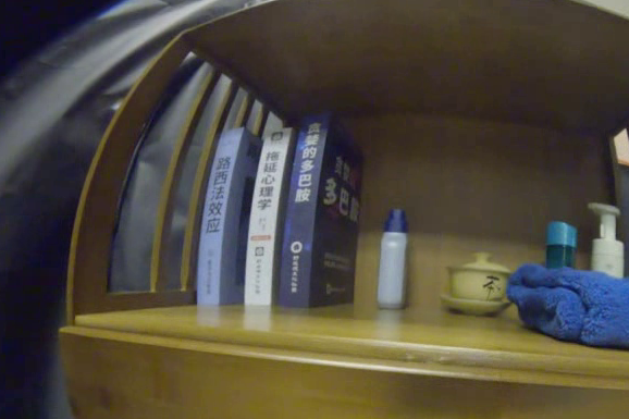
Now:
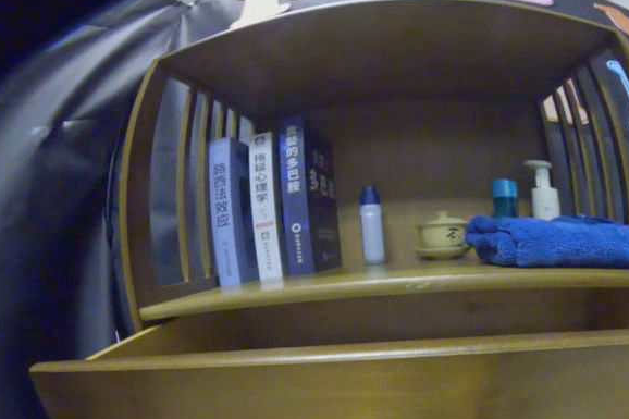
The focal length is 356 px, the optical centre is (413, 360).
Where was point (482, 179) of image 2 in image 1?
[535, 220]
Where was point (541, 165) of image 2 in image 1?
[608, 211]
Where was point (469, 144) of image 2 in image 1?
[526, 178]
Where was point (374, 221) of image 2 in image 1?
[397, 254]
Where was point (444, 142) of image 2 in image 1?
[497, 171]
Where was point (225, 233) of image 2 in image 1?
[213, 241]
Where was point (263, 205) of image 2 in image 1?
[265, 213]
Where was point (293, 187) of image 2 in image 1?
[302, 196]
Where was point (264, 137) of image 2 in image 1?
[283, 133]
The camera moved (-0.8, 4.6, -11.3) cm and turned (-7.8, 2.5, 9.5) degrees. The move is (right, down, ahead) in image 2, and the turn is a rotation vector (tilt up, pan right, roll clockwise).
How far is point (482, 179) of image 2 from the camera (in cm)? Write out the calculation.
Same point in image 1: (535, 220)
Lens distortion: too large to triangulate
Depth ≈ 57.3 cm
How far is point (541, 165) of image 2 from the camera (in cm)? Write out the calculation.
Same point in image 1: (608, 211)
Lens distortion: too large to triangulate
Depth ≈ 48.2 cm
